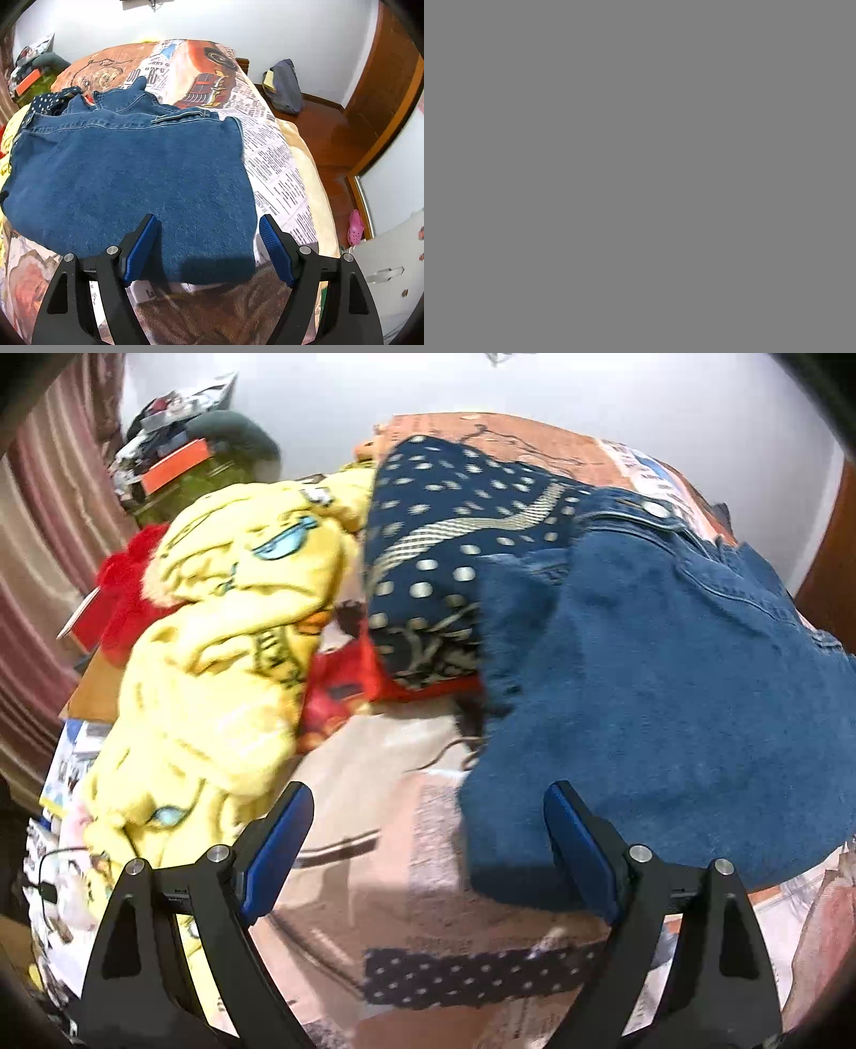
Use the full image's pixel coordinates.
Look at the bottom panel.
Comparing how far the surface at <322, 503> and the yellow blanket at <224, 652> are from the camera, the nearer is the yellow blanket at <224, 652>.
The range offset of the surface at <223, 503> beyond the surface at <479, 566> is 138 mm.
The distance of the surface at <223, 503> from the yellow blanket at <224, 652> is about 237 mm.
